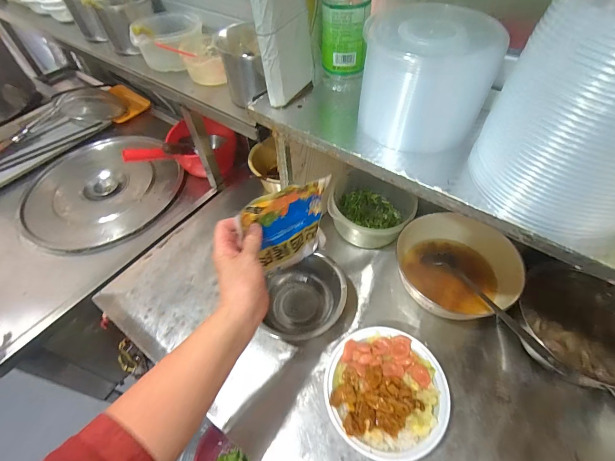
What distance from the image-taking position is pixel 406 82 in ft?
1.24

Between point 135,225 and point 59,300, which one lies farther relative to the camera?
point 135,225

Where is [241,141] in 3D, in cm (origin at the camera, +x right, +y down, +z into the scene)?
(-17.2, -23.3, 83.6)

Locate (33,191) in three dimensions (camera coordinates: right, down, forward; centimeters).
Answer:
(-71.9, -10.2, 83.5)

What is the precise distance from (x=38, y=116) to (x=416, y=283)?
115.2 cm

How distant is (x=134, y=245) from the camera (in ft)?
2.36

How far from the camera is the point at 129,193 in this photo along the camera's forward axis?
0.82 metres

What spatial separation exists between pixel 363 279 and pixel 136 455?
1.520 feet

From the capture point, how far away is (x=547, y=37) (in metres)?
0.28

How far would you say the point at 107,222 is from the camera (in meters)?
0.79

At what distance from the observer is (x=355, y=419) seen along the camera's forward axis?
0.42 m

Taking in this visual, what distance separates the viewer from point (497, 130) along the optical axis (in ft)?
1.13

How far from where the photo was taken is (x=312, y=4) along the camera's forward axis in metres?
0.42

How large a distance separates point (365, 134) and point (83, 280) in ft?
2.08

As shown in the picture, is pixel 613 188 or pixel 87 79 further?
pixel 87 79

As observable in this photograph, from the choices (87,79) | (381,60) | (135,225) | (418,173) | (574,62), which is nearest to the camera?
(574,62)

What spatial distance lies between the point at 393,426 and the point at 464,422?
127 mm

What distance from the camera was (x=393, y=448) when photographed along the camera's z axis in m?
0.42

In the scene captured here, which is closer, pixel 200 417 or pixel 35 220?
pixel 200 417

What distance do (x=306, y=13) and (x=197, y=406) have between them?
0.48 m

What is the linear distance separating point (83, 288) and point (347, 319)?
534 mm

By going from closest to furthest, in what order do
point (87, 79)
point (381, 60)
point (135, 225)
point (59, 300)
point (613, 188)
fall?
1. point (613, 188)
2. point (381, 60)
3. point (59, 300)
4. point (135, 225)
5. point (87, 79)

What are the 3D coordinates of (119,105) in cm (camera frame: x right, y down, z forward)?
(-59.4, -39.7, 100.7)
